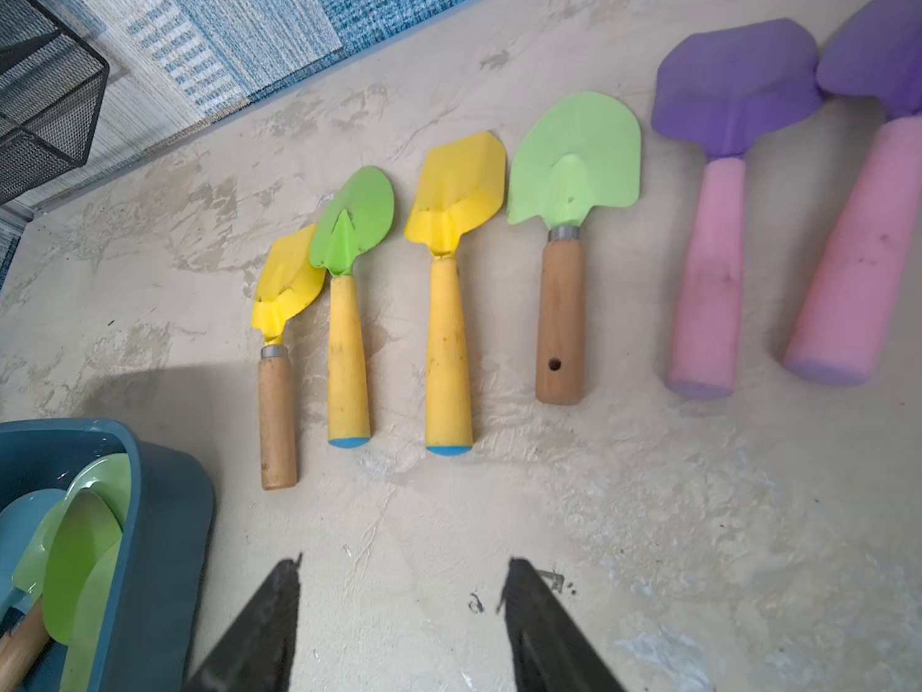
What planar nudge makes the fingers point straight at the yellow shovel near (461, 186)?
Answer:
Right 1.3 in; up 2.3 in
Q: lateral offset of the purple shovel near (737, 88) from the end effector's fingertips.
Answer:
Right 6.3 in
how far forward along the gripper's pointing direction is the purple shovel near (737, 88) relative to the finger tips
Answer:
6.7 in
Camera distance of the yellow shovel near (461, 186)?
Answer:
10.1 in
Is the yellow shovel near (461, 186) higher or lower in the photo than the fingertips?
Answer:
Higher
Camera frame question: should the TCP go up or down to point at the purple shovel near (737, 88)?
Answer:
Up
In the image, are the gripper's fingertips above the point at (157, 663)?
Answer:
Yes
